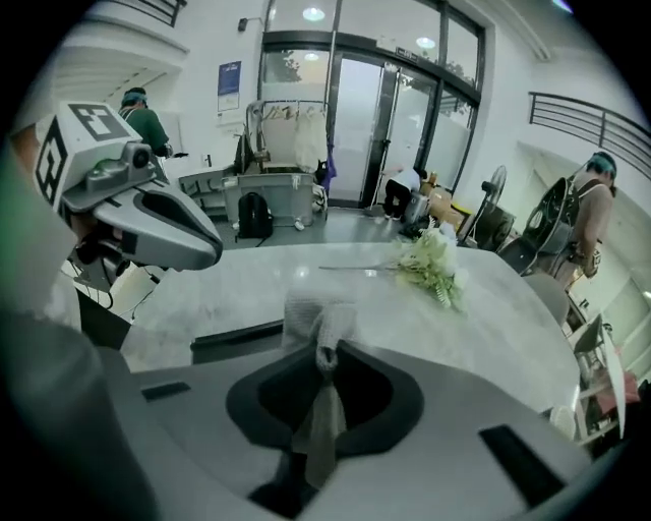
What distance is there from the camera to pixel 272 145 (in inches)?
67.24

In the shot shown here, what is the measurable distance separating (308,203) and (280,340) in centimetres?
187.4

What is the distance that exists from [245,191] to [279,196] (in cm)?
42.0

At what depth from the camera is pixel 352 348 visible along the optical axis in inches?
3.48

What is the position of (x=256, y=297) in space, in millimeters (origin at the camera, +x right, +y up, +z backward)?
(-120, -56, -243)

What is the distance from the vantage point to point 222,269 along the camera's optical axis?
284 millimetres

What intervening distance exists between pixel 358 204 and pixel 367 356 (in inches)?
111.46

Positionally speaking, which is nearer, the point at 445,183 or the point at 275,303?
the point at 275,303

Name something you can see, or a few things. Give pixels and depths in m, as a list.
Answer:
- cloth (317, 317): 0.108 m

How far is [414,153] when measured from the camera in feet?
6.604

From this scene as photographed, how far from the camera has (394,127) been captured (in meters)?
1.758

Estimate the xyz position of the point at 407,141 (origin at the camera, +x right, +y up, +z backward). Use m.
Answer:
(1.263, 1.945, -1.893)

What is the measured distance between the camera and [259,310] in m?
0.225

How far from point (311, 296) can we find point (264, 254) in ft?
0.827

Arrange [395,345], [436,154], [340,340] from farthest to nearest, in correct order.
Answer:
[436,154], [395,345], [340,340]

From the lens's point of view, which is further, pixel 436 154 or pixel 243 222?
pixel 436 154

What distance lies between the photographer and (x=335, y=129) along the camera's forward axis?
1.785 m

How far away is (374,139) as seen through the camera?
1.899 m
